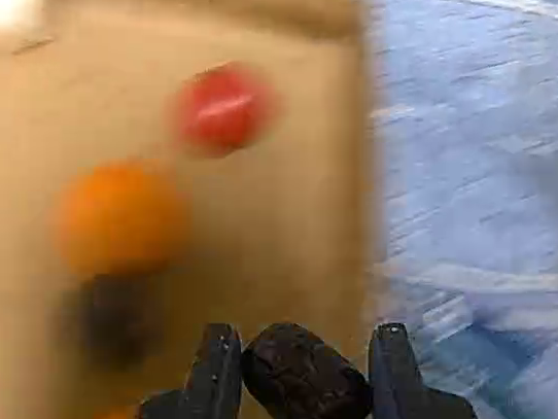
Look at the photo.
<question>To carry the orange fruit at [121, 219] over to the red tomato at [224, 112], should the arm head toward the left side of the frame?</question>
<answer>no</answer>
<question>If I pad the canvas so the orange fruit at [121, 219] ends up centred, which side needs the extra padding, left or right?</question>
<answer>left</answer>
<question>If the camera moved only as far as the orange fruit at [121, 219] is away, would it still fall short of the small dark fruit at [299, 377]?</question>
<answer>no</answer>
<question>Suppose the picture is drawn on a screen starting at its top row. Which shows up first, the orange fruit at [121, 219] or the red tomato at [224, 112]?</question>
<answer>the red tomato</answer>
